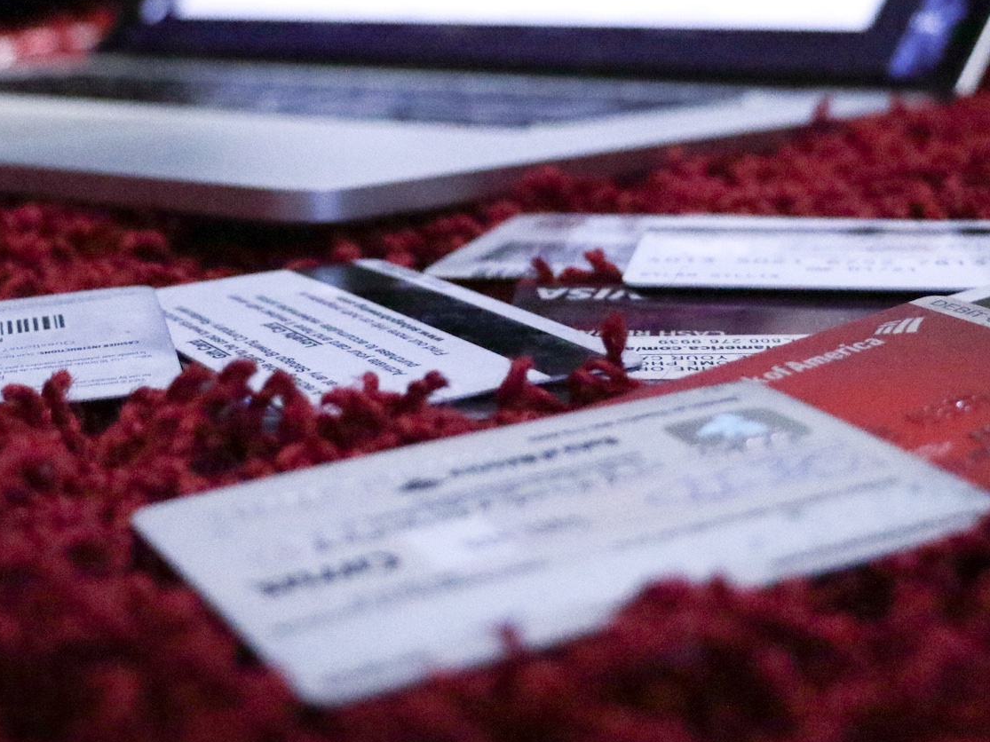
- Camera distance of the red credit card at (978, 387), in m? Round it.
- 0.24 m.
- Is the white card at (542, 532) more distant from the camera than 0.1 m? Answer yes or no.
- Yes.
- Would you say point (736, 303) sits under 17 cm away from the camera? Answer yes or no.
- No.
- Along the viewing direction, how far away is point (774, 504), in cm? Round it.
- 22 cm.
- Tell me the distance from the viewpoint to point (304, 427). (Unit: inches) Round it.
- 10 in.
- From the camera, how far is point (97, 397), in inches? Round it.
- 10 in.
